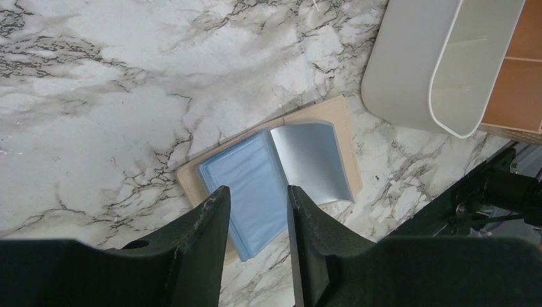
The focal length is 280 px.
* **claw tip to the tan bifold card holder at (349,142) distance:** 0.164 m
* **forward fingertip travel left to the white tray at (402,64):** 0.139 m
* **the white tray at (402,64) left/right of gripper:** Right
